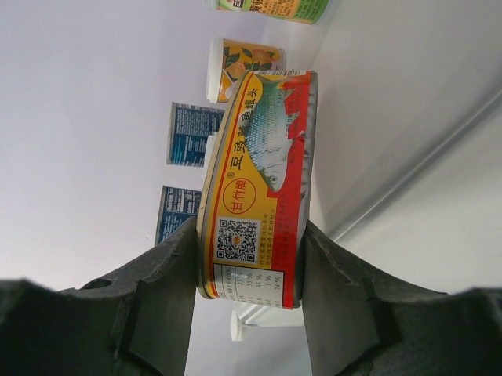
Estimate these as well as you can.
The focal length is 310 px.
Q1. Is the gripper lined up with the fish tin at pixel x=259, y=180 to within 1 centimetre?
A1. Nope.

